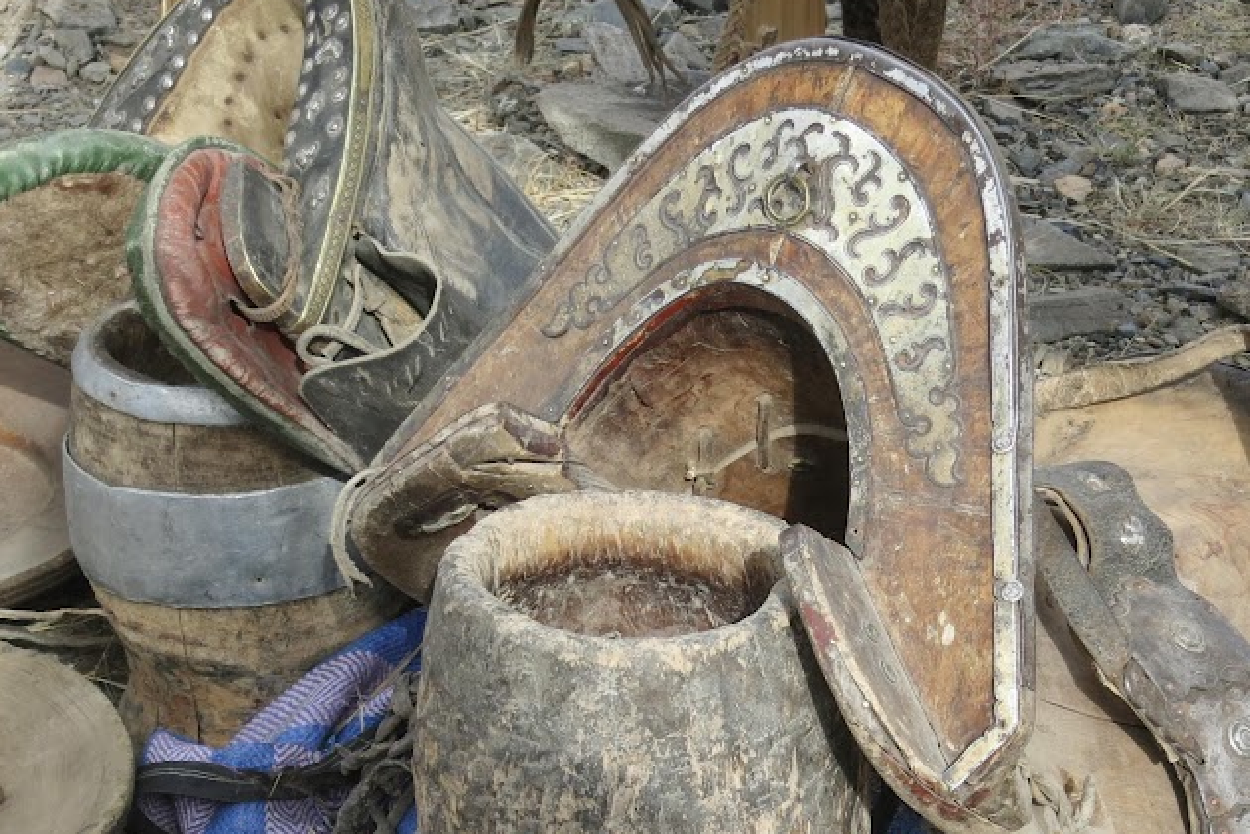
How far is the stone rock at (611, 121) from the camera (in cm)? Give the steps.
Edges: (543, 88), (640, 143)
True size ≈ 25.3 cm
Size in the image = √((640 − 543)² + (143 − 88)²) = 112 px
Focal length ≈ 2070 px
Depth = focal length × true size / size in the image = 2070 × 25.3 / 112 = 467.6 cm
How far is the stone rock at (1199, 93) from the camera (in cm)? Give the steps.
Edges: (1162, 92), (1237, 95)
True size ≈ 17.2 cm
Size in the image = √((1237 − 1162)² + (95 − 92)²) = 75 px
Depth = focal length × true size / size in the image = 2070 × 17.2 / 75 = 474.7 cm
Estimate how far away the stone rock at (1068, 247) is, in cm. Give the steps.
Edges: (1021, 235), (1118, 264)
True size ≈ 20.5 cm
Size in the image = √((1118 − 1021)² + (264 − 235)²) = 101 px
Depth = focal length × true size / size in the image = 2070 × 20.5 / 101 = 420.1 cm
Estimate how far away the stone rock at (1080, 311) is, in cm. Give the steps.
Edges: (1028, 319), (1130, 307)
True size ≈ 19.7 cm
Size in the image = √((1130 − 1028)² + (319 − 307)²) = 103 px
Depth = focal length × true size / size in the image = 2070 × 19.7 / 103 = 395.9 cm
